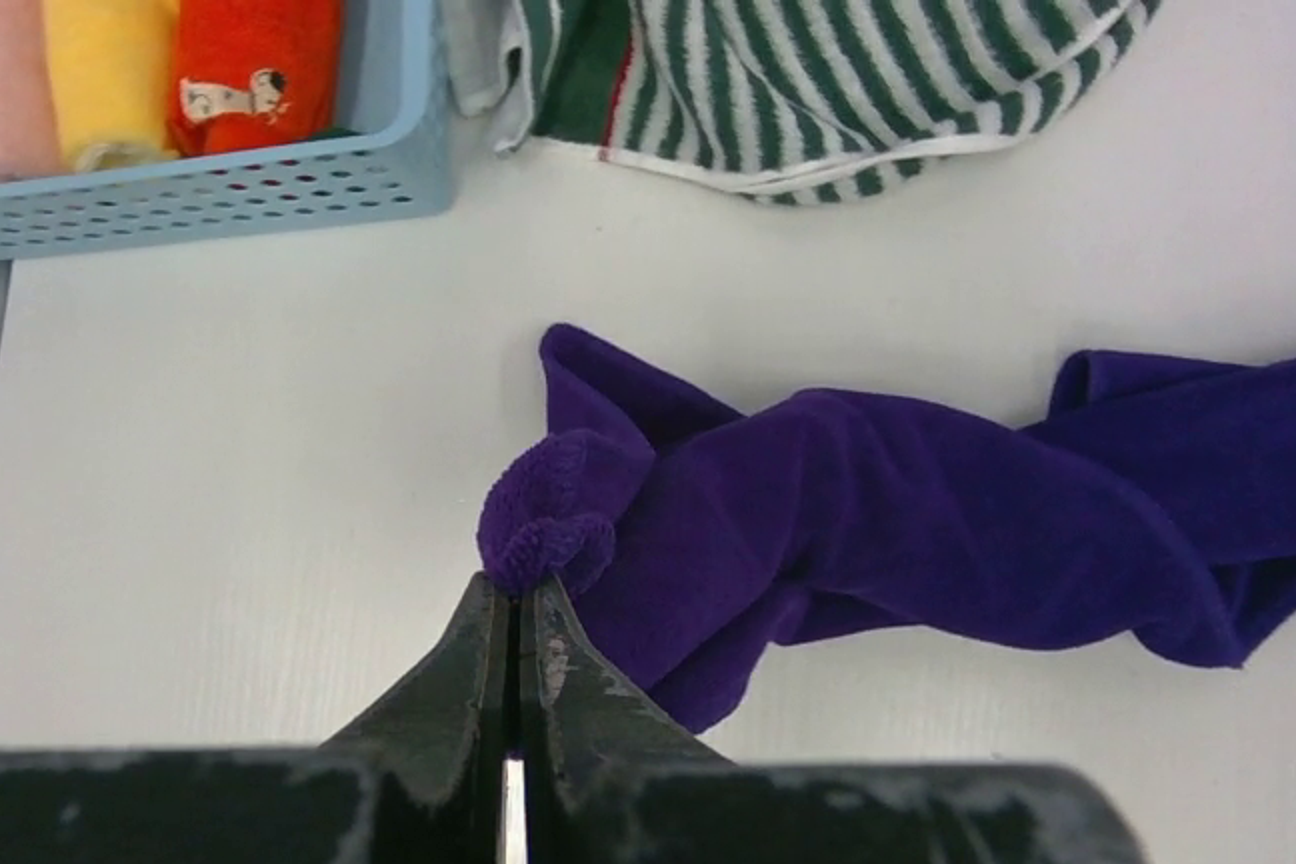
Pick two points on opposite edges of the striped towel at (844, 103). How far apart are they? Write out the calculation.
Real span ≈ 24.5 cm
Edge pixels: (461, 103), (1073, 103)
Apparent span = 1073 − 461 = 612 px
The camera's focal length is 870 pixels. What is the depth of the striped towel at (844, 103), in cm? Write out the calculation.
Distance from the camera = focal length × real span ÷ apparent span = 870 × 24.5 ÷ 612 = 34.8 cm
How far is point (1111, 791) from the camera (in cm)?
31.5
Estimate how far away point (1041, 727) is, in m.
0.322
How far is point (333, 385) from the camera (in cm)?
39.0
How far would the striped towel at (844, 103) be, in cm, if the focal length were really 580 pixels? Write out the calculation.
Distance from the camera = focal length × real span ÷ apparent span = 580 × 24.5 ÷ 612 = 23.2 cm
